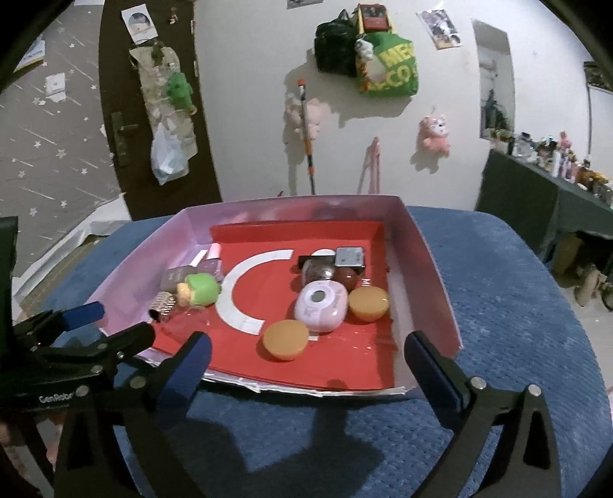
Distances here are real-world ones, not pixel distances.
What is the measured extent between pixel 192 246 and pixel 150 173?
878mm

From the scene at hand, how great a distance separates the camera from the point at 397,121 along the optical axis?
42.91 inches

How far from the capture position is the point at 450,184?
1.242 m

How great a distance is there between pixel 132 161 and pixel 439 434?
1.226 metres

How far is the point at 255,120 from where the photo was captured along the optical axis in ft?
4.015

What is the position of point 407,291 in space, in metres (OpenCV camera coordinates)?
(0.103, 0.026, 0.225)

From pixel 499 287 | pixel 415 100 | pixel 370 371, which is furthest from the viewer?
pixel 415 100

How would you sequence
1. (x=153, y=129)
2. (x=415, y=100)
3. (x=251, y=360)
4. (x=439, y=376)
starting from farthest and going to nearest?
1. (x=415, y=100)
2. (x=153, y=129)
3. (x=251, y=360)
4. (x=439, y=376)

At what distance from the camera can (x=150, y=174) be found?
2.890ft

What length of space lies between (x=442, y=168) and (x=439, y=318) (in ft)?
4.749

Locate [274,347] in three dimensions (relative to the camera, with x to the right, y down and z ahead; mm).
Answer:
(-26, 64, 177)

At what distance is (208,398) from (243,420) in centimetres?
3.6

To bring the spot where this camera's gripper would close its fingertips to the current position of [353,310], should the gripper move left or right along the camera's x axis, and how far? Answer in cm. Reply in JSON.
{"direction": "right", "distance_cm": 4.0}

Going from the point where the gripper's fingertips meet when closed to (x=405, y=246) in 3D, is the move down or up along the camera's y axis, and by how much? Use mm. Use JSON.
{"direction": "up", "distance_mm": 58}

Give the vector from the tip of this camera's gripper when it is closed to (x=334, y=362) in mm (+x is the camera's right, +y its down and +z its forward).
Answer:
(21, 41, 48)

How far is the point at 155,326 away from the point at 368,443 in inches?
9.41

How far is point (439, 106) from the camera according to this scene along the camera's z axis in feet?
3.163

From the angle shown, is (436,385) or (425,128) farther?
(425,128)

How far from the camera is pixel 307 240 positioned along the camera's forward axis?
32.0cm

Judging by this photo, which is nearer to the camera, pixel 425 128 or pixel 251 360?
pixel 251 360

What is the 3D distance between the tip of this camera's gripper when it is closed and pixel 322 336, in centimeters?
7.6

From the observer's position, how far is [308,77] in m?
1.012

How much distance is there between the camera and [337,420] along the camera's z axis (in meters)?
0.139

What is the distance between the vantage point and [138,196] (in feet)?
2.689

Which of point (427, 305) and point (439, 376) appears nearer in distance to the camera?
point (439, 376)

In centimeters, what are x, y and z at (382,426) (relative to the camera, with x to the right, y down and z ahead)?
(5.3, 11.2, 13.0)

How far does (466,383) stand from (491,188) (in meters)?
1.577
